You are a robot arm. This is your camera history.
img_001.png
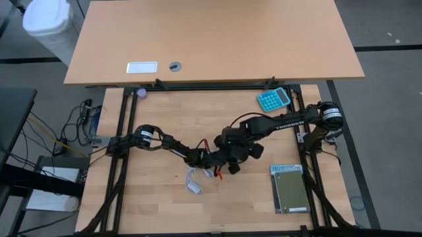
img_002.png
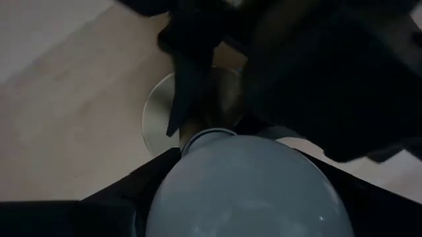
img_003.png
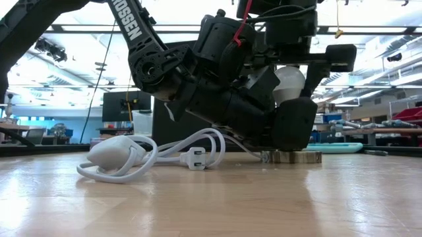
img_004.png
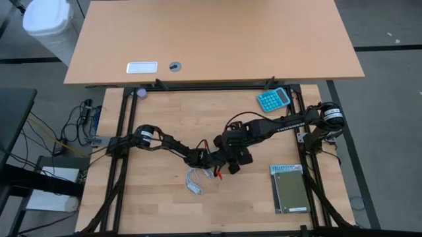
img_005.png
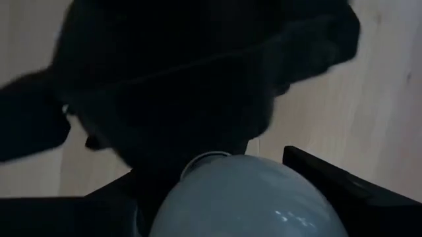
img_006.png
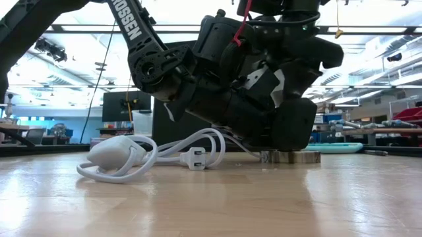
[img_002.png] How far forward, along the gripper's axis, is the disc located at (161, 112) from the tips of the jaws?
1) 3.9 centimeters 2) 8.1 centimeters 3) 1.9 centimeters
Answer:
2
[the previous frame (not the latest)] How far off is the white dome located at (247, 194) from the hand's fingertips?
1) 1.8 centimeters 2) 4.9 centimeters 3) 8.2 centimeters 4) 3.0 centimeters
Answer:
2
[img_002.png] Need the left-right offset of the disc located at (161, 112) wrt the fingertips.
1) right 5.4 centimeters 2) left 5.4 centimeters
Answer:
2
